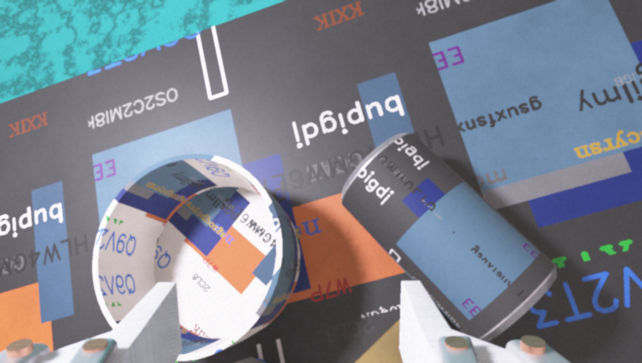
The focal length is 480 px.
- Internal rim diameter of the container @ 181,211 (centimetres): 12.0
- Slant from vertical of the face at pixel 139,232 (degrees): 6
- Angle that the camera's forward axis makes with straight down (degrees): 18
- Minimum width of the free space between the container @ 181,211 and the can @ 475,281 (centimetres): 3.8
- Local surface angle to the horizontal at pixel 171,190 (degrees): 84
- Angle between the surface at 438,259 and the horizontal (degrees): 26
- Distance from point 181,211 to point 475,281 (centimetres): 22.2
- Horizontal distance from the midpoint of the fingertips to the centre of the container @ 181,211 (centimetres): 11.4
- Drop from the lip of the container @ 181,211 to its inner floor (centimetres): 5.8
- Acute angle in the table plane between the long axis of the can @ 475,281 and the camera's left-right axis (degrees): 48
